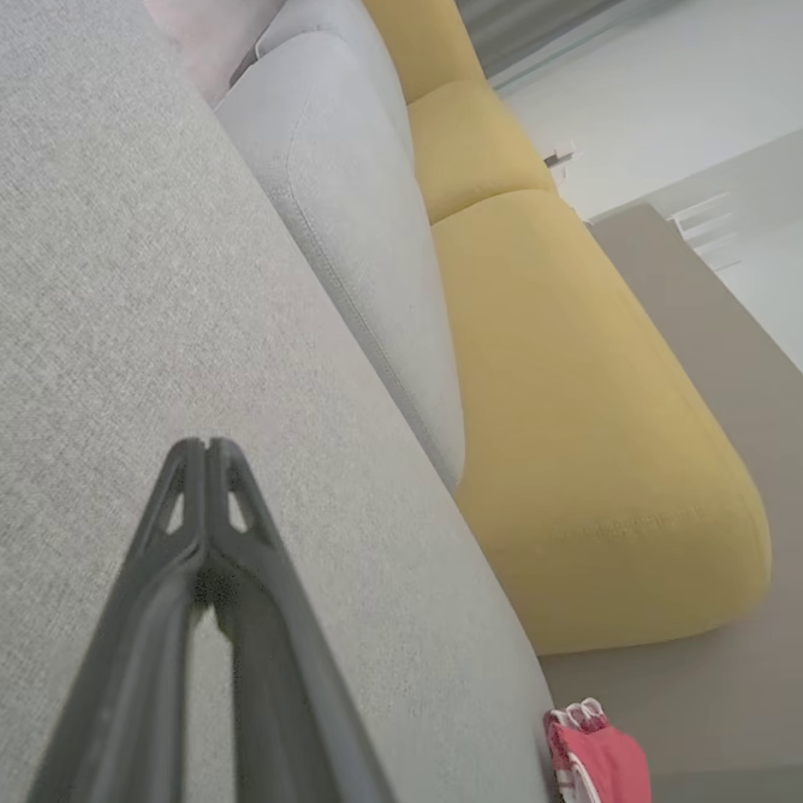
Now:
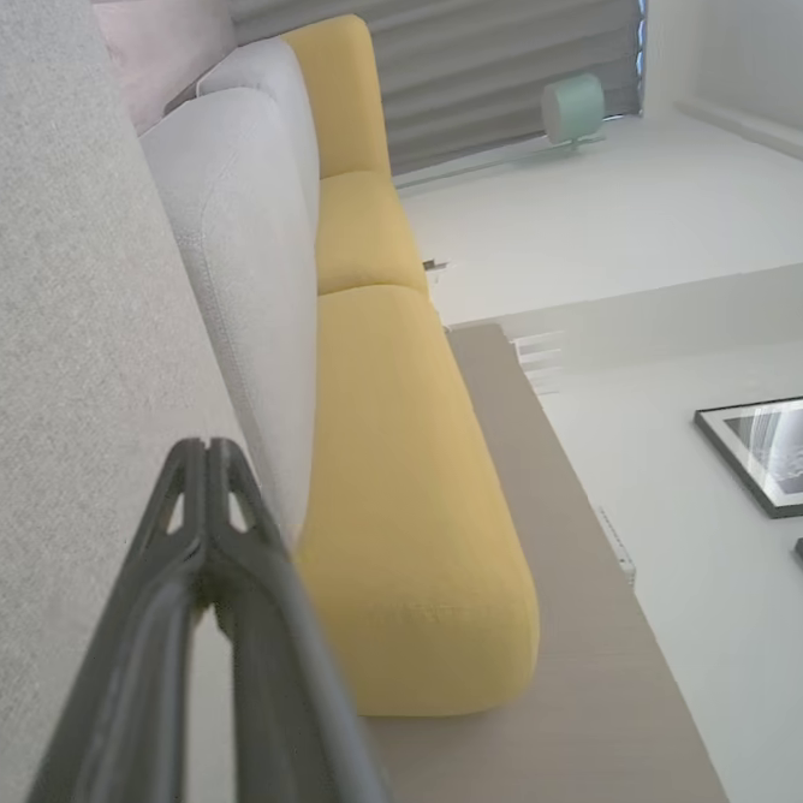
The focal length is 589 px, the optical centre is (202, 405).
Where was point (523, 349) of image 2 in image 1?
[685, 223]
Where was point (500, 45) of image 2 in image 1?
out of view
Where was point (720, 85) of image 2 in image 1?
out of view
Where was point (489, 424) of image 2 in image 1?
[661, 315]
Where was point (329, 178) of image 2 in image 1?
[418, 100]
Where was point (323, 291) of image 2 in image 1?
[437, 217]
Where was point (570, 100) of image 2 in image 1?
out of view
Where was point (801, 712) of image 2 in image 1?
out of view
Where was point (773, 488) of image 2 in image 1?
out of view
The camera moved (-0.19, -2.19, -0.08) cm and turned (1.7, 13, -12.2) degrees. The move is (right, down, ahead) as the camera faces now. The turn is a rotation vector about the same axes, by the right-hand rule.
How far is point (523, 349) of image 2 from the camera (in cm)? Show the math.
Match in image 1: (685, 223)
Lens distortion: too large to triangulate
Depth ≈ 202.4 cm
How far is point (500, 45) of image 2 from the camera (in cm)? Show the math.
Match in image 1: out of view, so can't triangulate
Depth ≈ 315.7 cm
